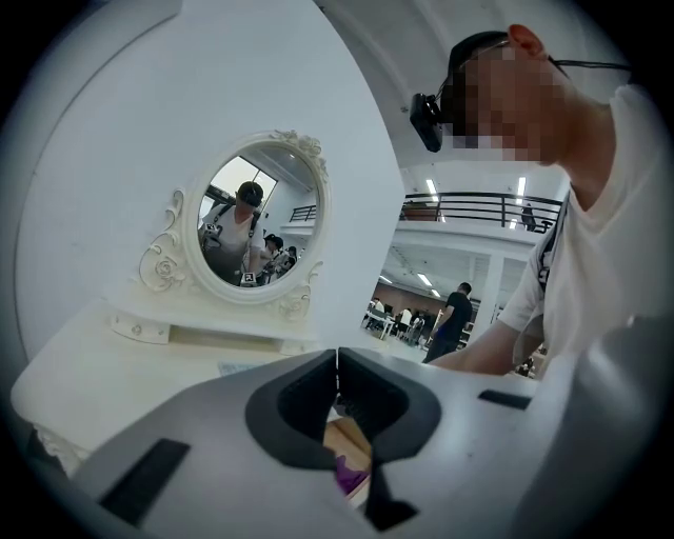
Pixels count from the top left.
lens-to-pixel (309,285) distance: 720 millimeters
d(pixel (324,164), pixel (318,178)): 69 millimeters
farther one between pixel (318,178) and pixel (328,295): pixel (328,295)
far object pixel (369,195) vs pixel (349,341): pixel (349,341)
